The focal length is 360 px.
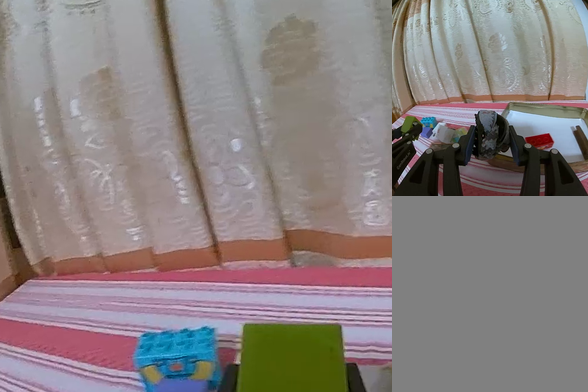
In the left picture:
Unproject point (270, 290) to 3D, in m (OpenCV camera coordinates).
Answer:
(0.083, 0.106, 0.384)

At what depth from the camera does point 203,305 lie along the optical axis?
383mm

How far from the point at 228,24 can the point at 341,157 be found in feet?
0.681

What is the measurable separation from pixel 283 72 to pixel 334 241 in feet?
0.707

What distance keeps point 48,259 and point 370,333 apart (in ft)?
1.763

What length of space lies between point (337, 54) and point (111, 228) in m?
0.378

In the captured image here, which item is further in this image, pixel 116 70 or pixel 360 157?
pixel 116 70

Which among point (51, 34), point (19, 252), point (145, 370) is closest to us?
point (145, 370)

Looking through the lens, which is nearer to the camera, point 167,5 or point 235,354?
point 235,354

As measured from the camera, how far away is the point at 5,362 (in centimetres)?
35.4

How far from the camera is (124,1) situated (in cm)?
39.6

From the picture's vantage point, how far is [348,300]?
12.84 inches

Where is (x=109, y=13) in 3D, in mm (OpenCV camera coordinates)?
(-122, -234, 407)

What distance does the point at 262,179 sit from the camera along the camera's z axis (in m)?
0.413

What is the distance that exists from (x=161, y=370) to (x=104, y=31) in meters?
0.404

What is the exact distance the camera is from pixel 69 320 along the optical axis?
16.61 inches

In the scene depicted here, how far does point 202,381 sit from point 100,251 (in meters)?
0.354

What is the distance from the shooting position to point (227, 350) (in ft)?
0.969

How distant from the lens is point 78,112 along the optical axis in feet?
1.597

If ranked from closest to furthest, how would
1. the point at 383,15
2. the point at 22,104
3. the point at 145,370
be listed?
the point at 145,370 → the point at 383,15 → the point at 22,104

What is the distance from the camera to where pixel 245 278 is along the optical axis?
0.424 meters

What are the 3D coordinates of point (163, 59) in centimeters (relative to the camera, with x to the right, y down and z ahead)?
(-4.6, -16.3, 40.6)

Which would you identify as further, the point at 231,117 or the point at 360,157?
the point at 231,117
